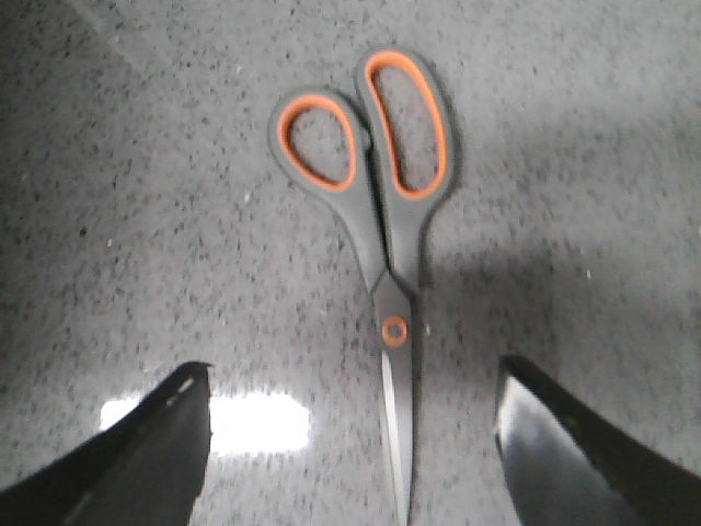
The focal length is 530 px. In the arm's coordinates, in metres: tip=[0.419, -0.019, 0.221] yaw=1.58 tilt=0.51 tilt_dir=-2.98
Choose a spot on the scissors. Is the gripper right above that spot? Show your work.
Scissors: pixel (383, 213)
Where the gripper would land: (377, 363)
Error right in the image ~ 0.006 m
Error up in the image ~ 0.063 m
Image right, in the arm's axes = (cos(yaw), sin(yaw)) = (cos(1.58), sin(1.58)) = (-0.009, 1.000)
Image up, in the arm's axes = (-sin(yaw), cos(yaw)) = (-1.000, -0.009)
Move = error right * image right + error up * image up = 0.006 * (-0.009, 1.000) + 0.063 * (-1.000, -0.009) = (-0.063, 0.005) m
Goal = tip + move = (0.419, -0.019) + (-0.063, 0.005) = (0.356, -0.014) m
Distance to move = sqrt((-0.063)**2 + 0.005**2) = 0.063 m
Lined up (within 0.02 m)? 0.063 >= 0.02, so no
